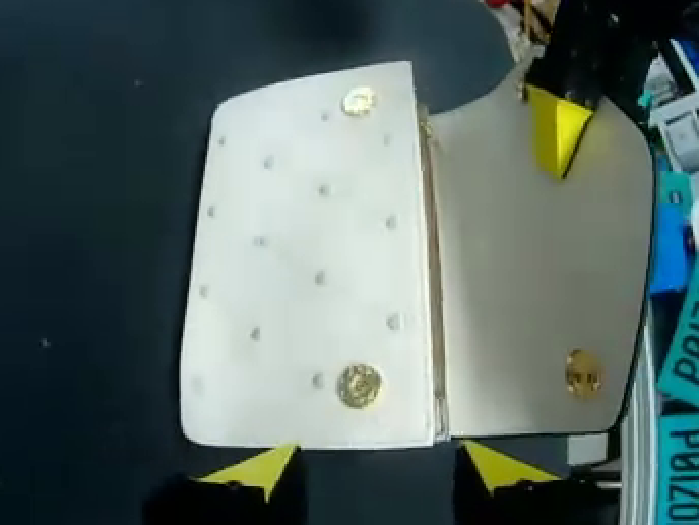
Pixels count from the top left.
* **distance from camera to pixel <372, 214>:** 20.2cm
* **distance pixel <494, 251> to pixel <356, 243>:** 6.7cm
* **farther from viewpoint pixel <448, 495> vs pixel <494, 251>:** Pixel <448, 495>
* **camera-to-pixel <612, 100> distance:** 14.5cm
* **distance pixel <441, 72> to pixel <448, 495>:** 45.9cm
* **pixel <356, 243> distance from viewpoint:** 20.0cm
